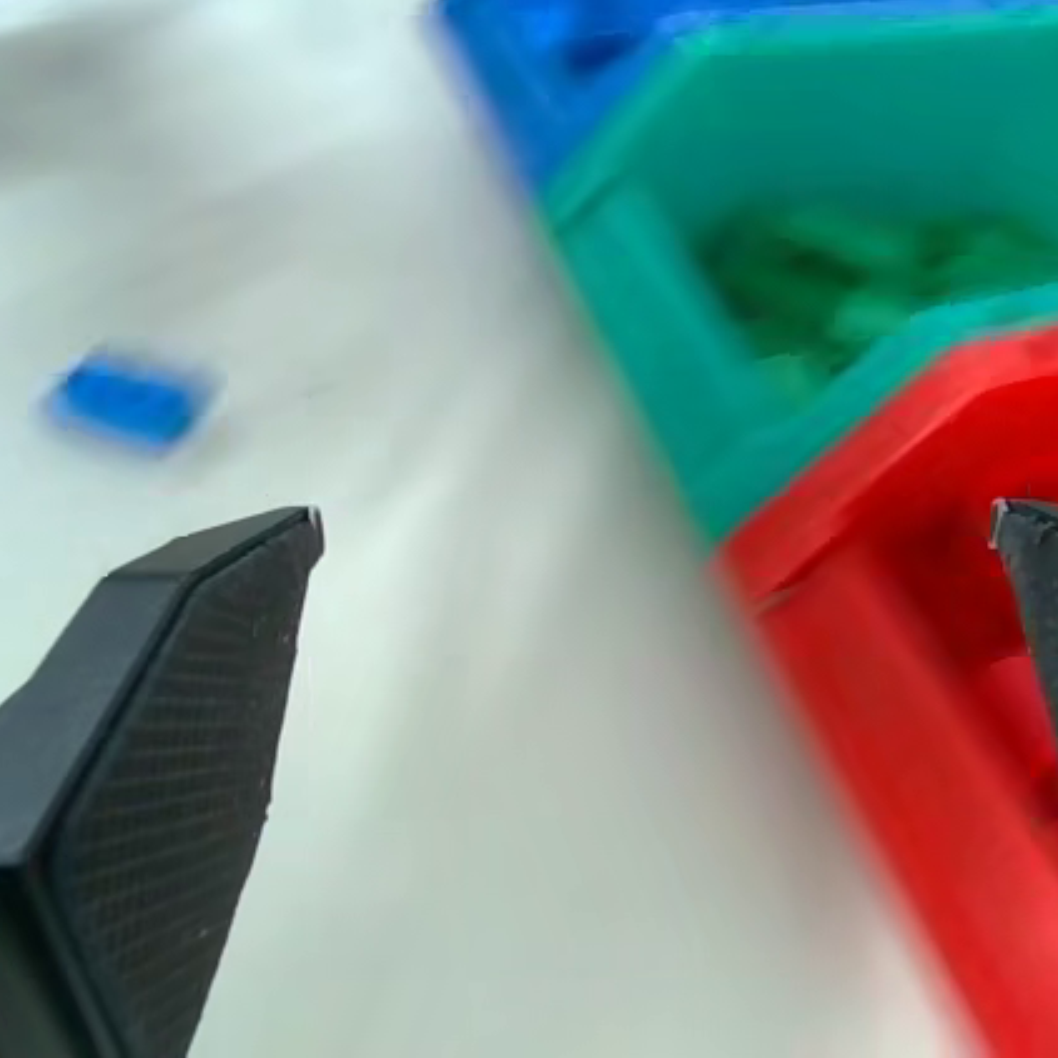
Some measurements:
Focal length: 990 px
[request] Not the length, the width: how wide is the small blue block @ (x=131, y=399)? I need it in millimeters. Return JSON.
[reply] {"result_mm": 19}
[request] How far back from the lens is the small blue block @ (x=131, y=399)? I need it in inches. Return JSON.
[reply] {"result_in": 9.1}
